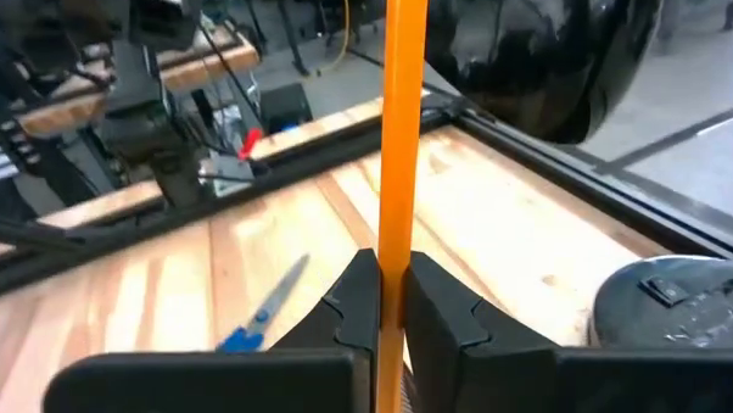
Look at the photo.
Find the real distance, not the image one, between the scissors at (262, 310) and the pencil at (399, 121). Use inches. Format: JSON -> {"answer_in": 11.5}
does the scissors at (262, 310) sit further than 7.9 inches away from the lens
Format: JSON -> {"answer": true}
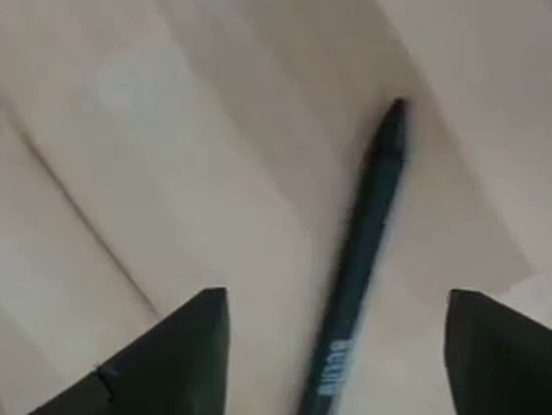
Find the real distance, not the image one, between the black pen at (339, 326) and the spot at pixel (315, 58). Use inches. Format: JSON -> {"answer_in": 2.8}
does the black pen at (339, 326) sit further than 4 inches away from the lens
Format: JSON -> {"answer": true}
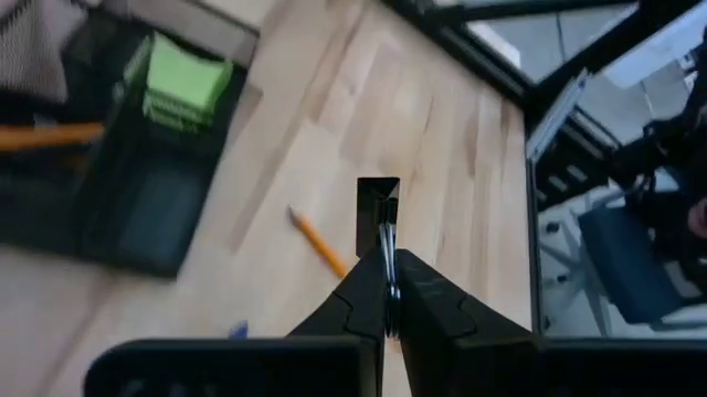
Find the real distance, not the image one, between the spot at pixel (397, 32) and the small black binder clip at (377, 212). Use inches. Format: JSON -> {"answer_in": 17.8}
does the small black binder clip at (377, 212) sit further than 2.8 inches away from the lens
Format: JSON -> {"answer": true}
